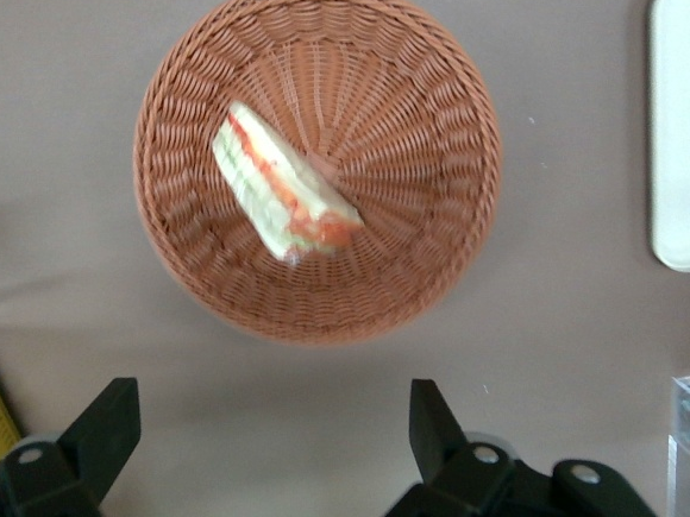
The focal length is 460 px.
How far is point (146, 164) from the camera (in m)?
0.366
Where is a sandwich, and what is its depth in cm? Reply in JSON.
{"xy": [280, 184], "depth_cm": 32.4}
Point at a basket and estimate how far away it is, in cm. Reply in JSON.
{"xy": [428, 125], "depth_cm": 39.8}
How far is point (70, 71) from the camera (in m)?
0.399
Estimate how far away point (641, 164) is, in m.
0.419
